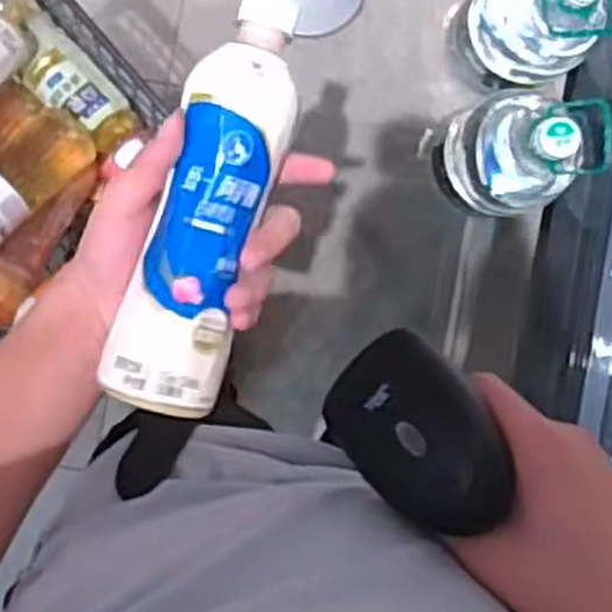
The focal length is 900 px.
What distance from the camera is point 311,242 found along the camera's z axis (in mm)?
1489

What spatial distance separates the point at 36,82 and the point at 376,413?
0.567 m

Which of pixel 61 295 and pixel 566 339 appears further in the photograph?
pixel 566 339

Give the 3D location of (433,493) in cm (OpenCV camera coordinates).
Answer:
(5.4, 7.8, 38.9)

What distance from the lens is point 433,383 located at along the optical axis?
0.398 meters

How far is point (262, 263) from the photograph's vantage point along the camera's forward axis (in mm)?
462

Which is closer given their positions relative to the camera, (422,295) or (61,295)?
(61,295)

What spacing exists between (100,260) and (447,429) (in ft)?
0.684

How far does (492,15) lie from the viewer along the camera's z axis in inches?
51.74

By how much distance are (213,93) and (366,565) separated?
0.787ft

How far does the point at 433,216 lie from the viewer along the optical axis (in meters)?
1.508

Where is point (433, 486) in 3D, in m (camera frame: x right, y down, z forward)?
(0.054, 0.075, 0.388)

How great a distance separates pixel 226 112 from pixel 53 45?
0.458 m

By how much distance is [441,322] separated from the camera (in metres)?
1.527

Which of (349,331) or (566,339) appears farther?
(349,331)

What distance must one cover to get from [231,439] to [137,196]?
0.610 feet

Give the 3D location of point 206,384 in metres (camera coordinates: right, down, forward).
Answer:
(-0.050, 0.039, 0.456)

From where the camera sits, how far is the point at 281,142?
17.90 inches

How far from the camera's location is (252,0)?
466mm

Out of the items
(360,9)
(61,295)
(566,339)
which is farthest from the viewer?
(360,9)

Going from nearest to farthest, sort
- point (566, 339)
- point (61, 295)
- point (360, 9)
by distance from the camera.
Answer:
point (61, 295) < point (566, 339) < point (360, 9)

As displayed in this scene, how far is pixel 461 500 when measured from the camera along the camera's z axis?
0.382 meters

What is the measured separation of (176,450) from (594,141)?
85.9 centimetres
